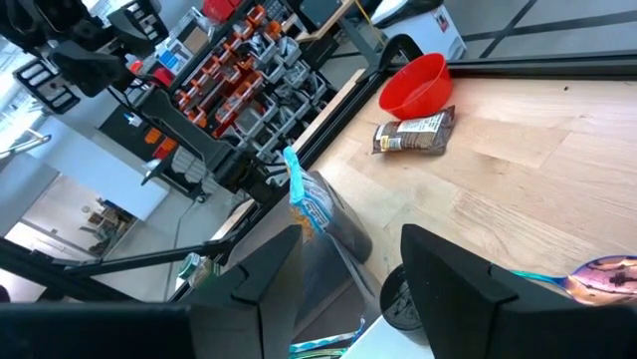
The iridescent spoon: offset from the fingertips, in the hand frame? 17.0cm right, 7.8cm down and 7.3cm forward
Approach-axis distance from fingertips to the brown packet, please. Around 34.7cm
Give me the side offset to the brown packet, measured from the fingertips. 12.7cm right
